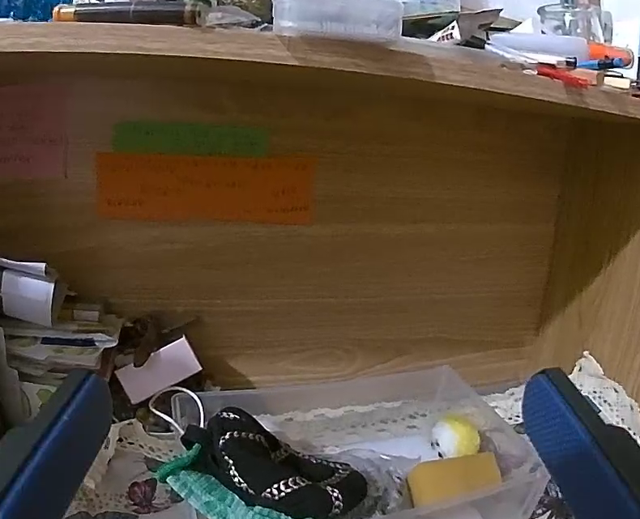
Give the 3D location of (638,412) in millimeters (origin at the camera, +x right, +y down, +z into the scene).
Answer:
(337, 167, 432)

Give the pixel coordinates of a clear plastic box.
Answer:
(513, 511)

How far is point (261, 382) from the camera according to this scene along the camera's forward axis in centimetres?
52.9

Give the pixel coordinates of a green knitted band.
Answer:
(253, 511)

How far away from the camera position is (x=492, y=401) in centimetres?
54.4

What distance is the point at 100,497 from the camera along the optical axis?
336mm

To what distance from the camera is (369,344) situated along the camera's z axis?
1.815ft

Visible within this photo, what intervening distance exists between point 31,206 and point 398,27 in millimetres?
366

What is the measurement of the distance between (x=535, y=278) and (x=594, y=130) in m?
0.200

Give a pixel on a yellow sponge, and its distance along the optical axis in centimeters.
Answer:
(456, 478), 32.5 centimeters

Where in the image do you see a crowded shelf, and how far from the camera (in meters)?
(237, 57), 0.227 meters

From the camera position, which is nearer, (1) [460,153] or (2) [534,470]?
(2) [534,470]

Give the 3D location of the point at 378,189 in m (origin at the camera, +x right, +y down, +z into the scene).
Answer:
(0.060, -0.072, 0.503)

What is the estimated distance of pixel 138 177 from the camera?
433mm

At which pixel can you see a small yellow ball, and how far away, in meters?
[458, 436], 0.387 meters

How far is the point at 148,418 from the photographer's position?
0.403m

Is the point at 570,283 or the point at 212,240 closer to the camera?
the point at 212,240

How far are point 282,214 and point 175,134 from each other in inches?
5.08

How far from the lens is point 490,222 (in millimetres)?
552

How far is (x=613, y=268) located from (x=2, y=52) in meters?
0.575

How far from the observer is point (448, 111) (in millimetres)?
497

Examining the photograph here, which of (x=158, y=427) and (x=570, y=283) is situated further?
(x=570, y=283)
